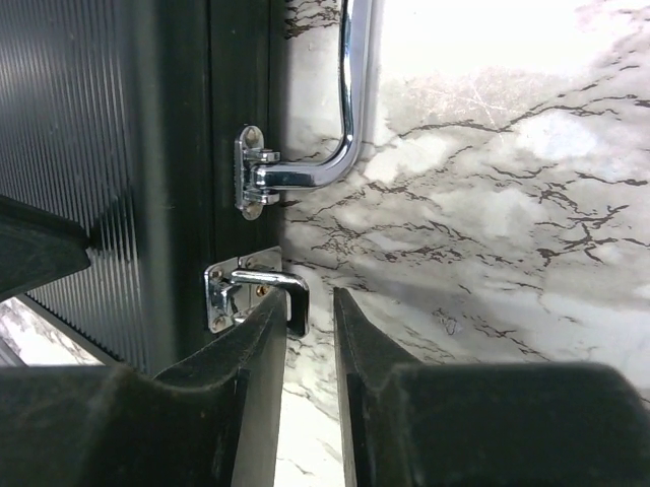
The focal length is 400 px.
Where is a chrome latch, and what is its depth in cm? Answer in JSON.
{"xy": [238, 283], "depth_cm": 15.3}
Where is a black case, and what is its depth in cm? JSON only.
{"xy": [127, 95], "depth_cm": 12.7}
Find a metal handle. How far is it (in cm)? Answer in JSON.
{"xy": [291, 283], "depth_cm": 15.5}
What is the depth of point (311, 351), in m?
0.193
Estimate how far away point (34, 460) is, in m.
0.030
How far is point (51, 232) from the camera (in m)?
0.149
